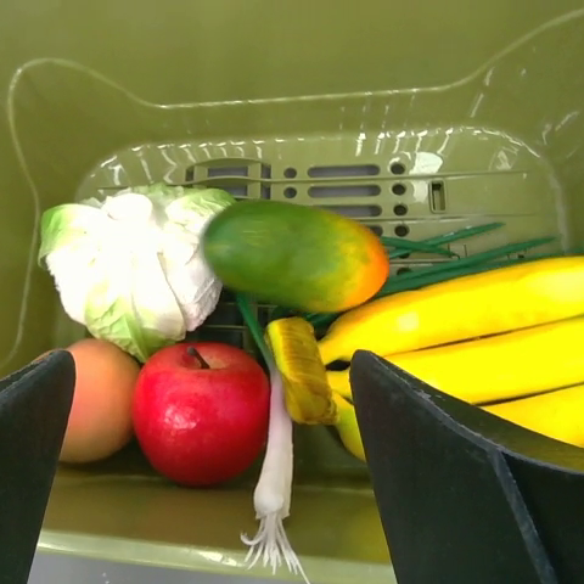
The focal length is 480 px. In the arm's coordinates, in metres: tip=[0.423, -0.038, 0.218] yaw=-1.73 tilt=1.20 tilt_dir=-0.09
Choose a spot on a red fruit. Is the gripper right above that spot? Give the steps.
Red fruit: at (197, 416)
Where the gripper would land: (246, 395)
Gap right in the image ~ -0.022 m
Gap up in the image ~ -0.011 m
Image right, in the arm's axes = (cos(yaw), sin(yaw)) = (cos(-1.73), sin(-1.73)) = (-0.159, -0.987)
Image up, in the arm's axes = (-sin(yaw), cos(yaw)) = (0.987, -0.159)
Move = gap right * image right + gap up * image up = -0.022 * (-0.159, -0.987) + (-0.011) * (0.987, -0.159) = (-0.007, 0.023) m
Goal = tip + move = (0.423, -0.038) + (-0.007, 0.023) = (0.416, -0.015) m
Length of the move = sqrt((-0.007)**2 + 0.023**2) = 0.024 m
Lined up (within 0.02 m)? 0.024 >= 0.02, so no
